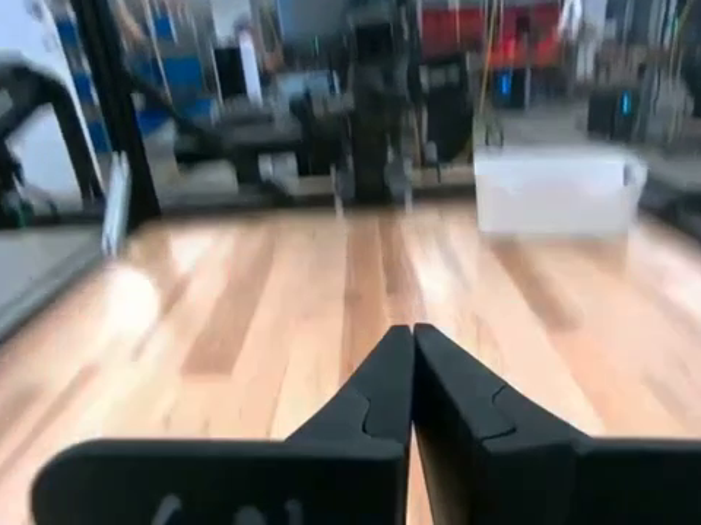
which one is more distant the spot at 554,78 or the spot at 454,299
spot at 554,78
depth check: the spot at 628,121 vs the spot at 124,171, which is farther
spot at 628,121
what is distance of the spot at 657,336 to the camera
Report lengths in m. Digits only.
0.382
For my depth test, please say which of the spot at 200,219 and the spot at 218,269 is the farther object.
spot at 200,219
